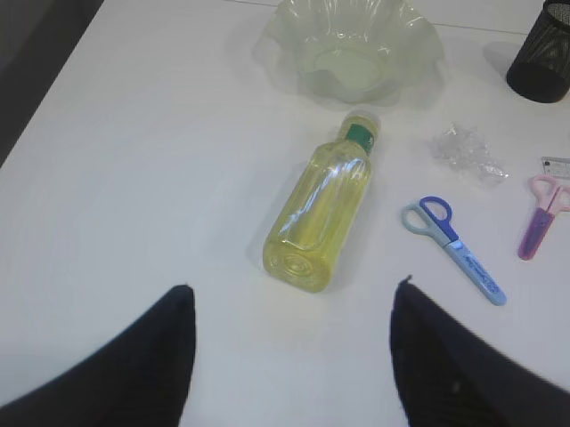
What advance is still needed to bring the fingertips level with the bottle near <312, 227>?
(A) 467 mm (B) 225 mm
(B)
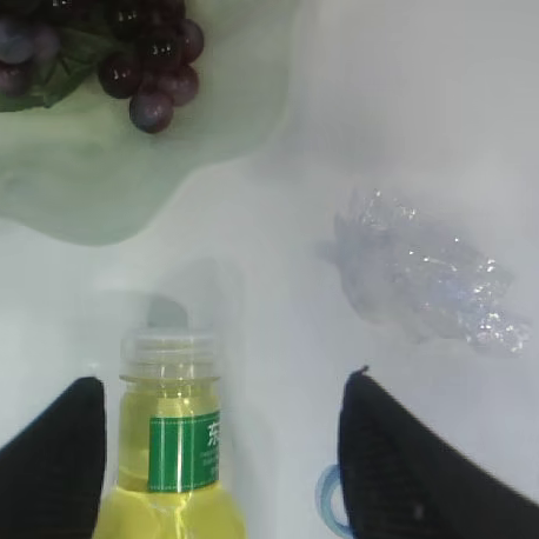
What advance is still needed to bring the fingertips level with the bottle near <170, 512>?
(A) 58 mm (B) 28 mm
(A)
